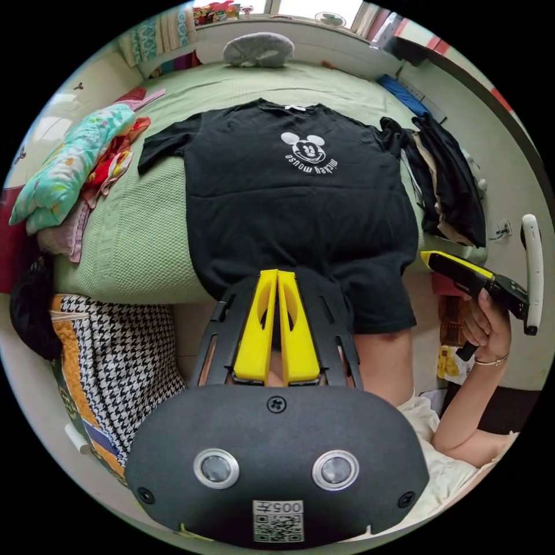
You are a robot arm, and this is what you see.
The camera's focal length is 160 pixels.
Measured from the camera, the closer of point (235, 415) and point (251, 233) is point (235, 415).
Checking point (337, 189) against point (313, 363), the farther from the camera turns out to be point (337, 189).
The image puts point (349, 273) at a depth of 13.2in.
Between point (251, 233) and point (349, 273), the distance is 8.8in.
In camera coordinates, point (176, 233) has a depth of 11.9in.
Judging by eye, point (260, 242) is 12.7in from the camera.
